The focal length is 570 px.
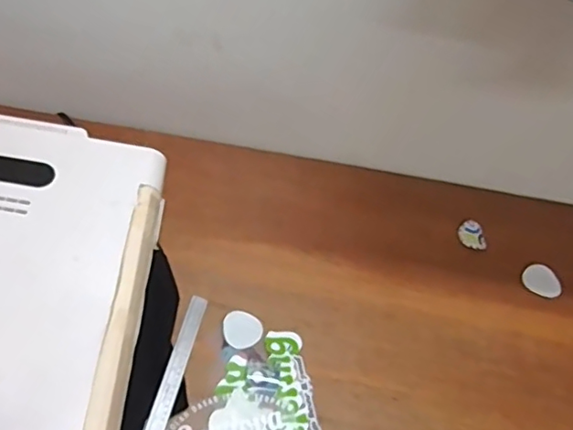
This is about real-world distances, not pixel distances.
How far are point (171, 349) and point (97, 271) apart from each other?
0.679 ft

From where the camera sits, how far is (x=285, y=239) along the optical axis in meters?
1.01

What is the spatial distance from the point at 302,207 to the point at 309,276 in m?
0.16

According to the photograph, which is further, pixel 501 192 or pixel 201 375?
pixel 501 192

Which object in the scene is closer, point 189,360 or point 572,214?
point 189,360

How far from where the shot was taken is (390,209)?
43.80 inches

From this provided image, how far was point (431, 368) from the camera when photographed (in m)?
0.92

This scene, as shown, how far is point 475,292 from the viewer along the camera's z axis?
101.6 centimetres

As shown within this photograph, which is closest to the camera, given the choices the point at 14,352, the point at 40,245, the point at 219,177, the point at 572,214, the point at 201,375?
the point at 14,352

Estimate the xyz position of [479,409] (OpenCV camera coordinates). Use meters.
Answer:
(0.280, 0.291, 0.910)

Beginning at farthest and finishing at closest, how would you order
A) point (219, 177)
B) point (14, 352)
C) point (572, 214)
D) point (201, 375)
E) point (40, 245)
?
point (572, 214) > point (219, 177) > point (201, 375) > point (40, 245) > point (14, 352)

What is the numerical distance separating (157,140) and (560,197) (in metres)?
0.75

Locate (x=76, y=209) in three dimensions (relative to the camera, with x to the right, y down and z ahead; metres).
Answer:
(-0.276, -0.007, 0.716)

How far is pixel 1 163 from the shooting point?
729 mm

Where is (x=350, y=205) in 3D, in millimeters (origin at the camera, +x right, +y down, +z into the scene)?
(112, -17, 1102)

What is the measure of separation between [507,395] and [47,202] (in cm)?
73.7

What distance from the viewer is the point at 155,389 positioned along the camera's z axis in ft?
2.56

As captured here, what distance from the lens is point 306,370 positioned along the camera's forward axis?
34.09 inches

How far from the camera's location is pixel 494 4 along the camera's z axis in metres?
0.96

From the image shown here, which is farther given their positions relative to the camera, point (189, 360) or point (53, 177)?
point (189, 360)

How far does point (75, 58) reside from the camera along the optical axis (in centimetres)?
112.6

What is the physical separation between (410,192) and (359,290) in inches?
10.55

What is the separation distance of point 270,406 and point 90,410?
29.8cm
